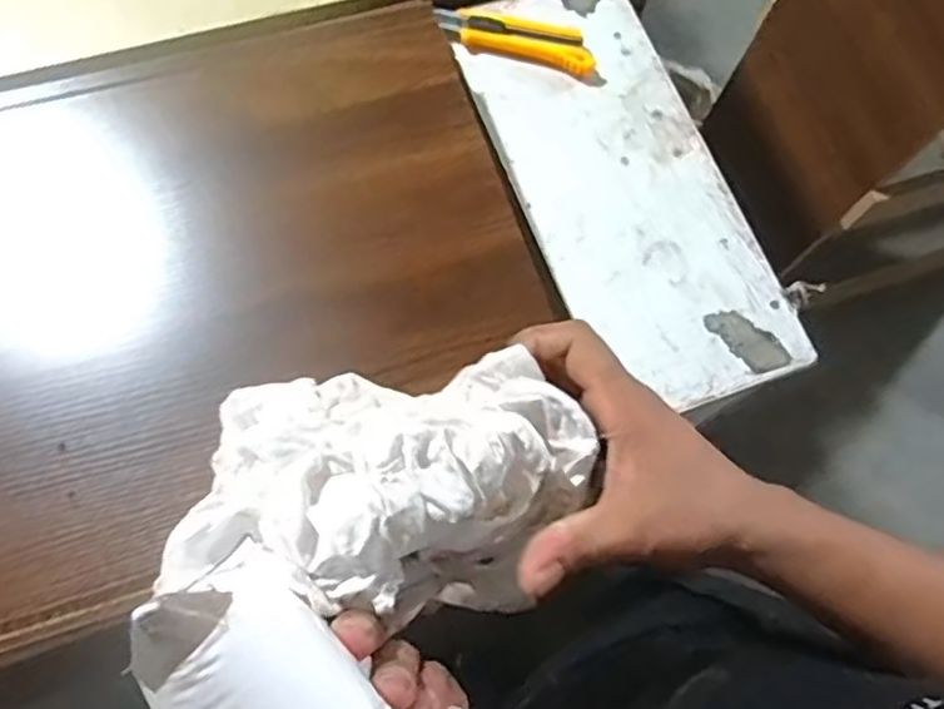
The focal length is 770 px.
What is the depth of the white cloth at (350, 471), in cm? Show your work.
Edge pixels: (170, 534), (593, 470)
Actual size ≈ 17.2 cm
Apparent size = √((593 - 170)² + (534 - 470)²) = 428 px
Depth = focal length · actual size / apparent size = 770 · 17.2 / 428 = 30.9 cm
